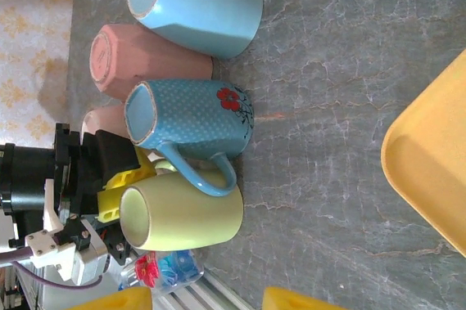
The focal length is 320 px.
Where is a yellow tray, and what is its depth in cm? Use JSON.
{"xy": [423, 157], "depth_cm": 20.7}
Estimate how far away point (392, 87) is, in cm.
22.1
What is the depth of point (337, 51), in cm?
24.9
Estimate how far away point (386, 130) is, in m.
0.226
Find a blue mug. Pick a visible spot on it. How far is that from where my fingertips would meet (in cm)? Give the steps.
Where the fingertips would meet: pixel (208, 301), depth ≈ 9.3 cm
Blue mug: pixel (179, 118), depth ≈ 26.5 cm
Forward = object depth − fingertip depth = 26.5 − 9.3 = 17.2 cm
Right of the fingertips ≈ -2.3 cm
Down from the fingertips ≈ -8.8 cm
Total distance = √(forward² + right² + down²) = √(17.2² + (-2.3)² + (-8.8)²) = 19.5 cm
